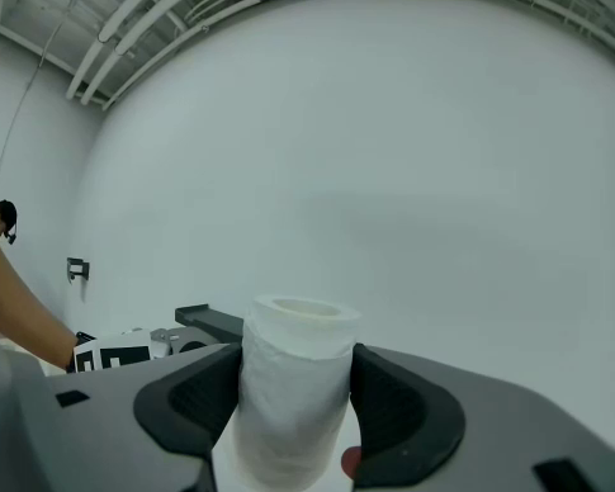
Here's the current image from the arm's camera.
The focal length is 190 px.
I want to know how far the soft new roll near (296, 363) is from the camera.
69 millimeters
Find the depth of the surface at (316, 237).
315 millimeters
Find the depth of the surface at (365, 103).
323 millimeters
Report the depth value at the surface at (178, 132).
511 millimeters
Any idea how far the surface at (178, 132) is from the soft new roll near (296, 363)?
751 millimeters
